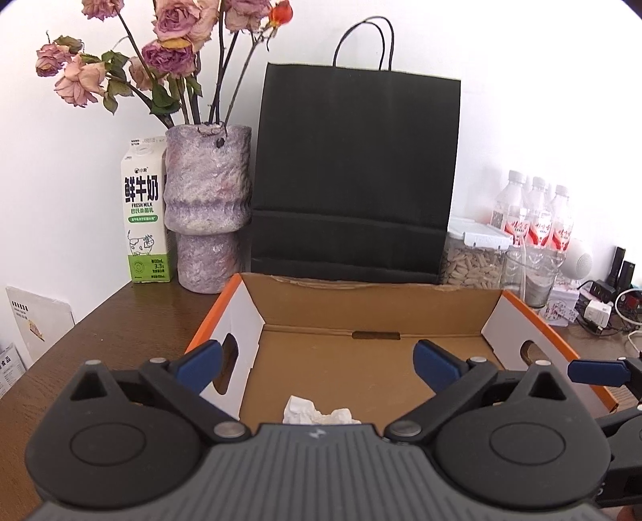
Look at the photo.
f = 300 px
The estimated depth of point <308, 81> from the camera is 320mm.
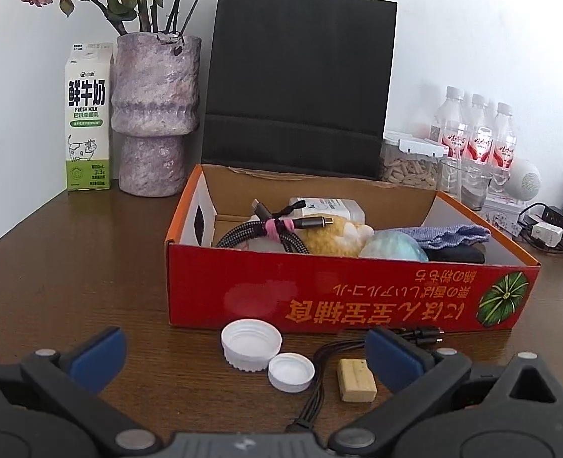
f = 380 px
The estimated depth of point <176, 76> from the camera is 464mm.
